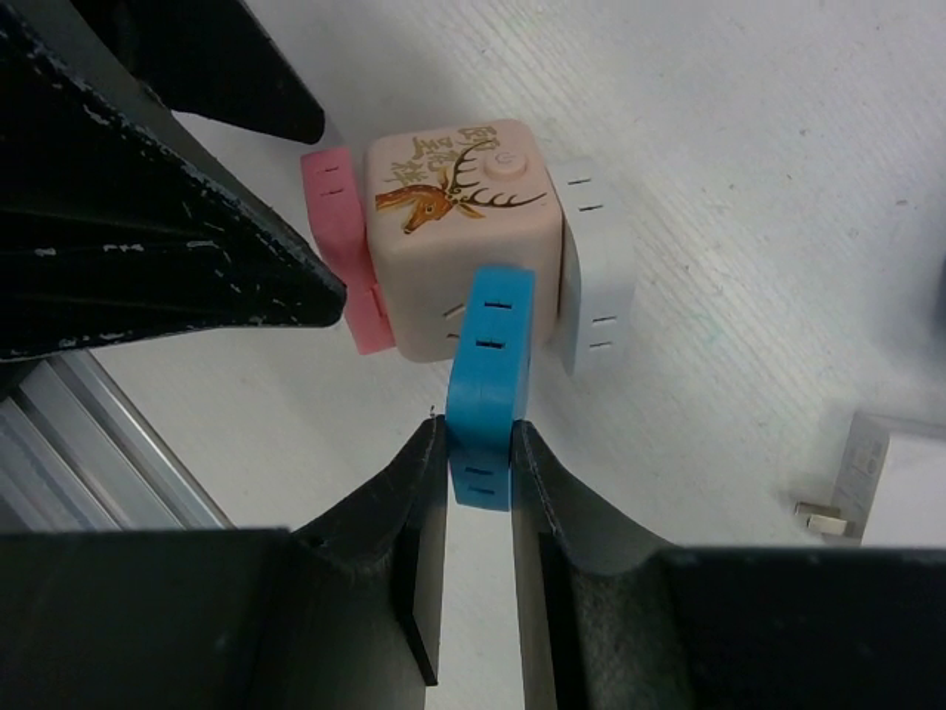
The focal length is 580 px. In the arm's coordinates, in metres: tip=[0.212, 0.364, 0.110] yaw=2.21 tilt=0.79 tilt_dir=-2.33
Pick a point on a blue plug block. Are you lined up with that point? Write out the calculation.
Blue plug block: at (488, 395)
Going straight down, the gripper lands at: (479, 434)
Error right in the image ≈ 0.005 m
Error up in the image ≈ 0.011 m
Image right, in the arm's axes = (cos(yaw), sin(yaw)) = (cos(2.21), sin(2.21)) = (-0.597, 0.803)
Image up, in the arm's axes = (-sin(yaw), cos(yaw)) = (-0.803, -0.597)
Move = error right · image right + error up · image up = 0.005 · (-0.597, 0.803) + 0.011 · (-0.803, -0.597) = (-0.012, -0.003) m
Goal = tip + move = (0.212, 0.364) + (-0.012, -0.003) = (0.200, 0.361) m
Distance to move = √((-0.012)² + (-0.003)²) = 0.012 m
Lined up (within 0.02 m)? 0.012 < 0.02, so yes
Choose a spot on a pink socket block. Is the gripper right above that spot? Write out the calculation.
Pink socket block: at (336, 218)
Going straight down, the gripper lands at: (479, 434)
Error right in the image ≈ -0.049 m
Error up in the image ≈ 0.059 m
Image right, in the arm's axes = (cos(yaw), sin(yaw)) = (cos(2.21), sin(2.21)) = (-0.597, 0.803)
Image up, in the arm's axes = (-sin(yaw), cos(yaw)) = (-0.803, -0.597)
Move = error right · image right + error up · image up = -0.049 · (-0.597, 0.803) + 0.059 · (-0.803, -0.597) = (-0.018, -0.075) m
Goal = tip + move = (0.212, 0.364) + (-0.018, -0.075) = (0.194, 0.289) m
Distance to move = √((-0.018)² + (-0.075)²) = 0.077 m
Lined up (within 0.02 m)? 0.077 ≥ 0.02, so no
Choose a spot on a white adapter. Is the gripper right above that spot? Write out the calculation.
White adapter: at (596, 289)
Going straight down, the gripper lands at: (479, 434)
Error right in the image ≈ 0.029 m
Error up in the image ≈ 0.037 m
Image right, in the arm's axes = (cos(yaw), sin(yaw)) = (cos(2.21), sin(2.21)) = (-0.597, 0.803)
Image up, in the arm's axes = (-sin(yaw), cos(yaw)) = (-0.803, -0.597)
Move = error right · image right + error up · image up = 0.029 · (-0.597, 0.803) + 0.037 · (-0.803, -0.597) = (-0.047, 0.001) m
Goal = tip + move = (0.212, 0.364) + (-0.047, 0.001) = (0.165, 0.365) m
Distance to move = √((-0.047)² + 0.001²) = 0.047 m
Lined up (within 0.02 m)? 0.047 ≥ 0.02, so no
